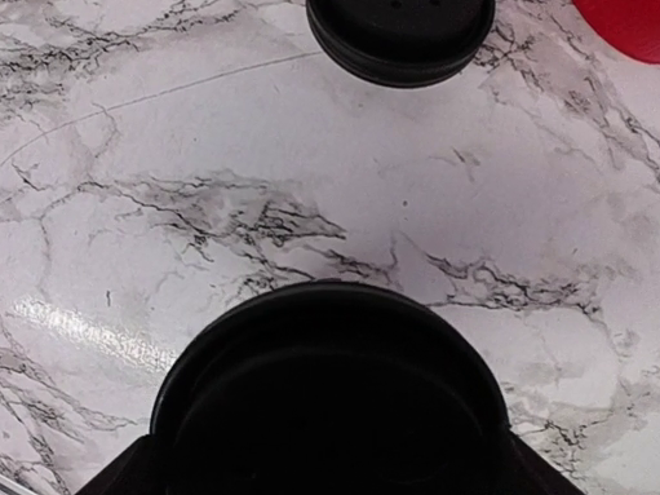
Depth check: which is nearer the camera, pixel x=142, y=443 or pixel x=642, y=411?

pixel x=142, y=443

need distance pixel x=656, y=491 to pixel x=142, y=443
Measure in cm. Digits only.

32

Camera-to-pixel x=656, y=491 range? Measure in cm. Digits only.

22

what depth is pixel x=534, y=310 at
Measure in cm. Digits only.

21

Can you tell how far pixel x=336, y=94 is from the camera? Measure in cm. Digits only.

20

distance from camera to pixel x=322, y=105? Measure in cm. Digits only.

20

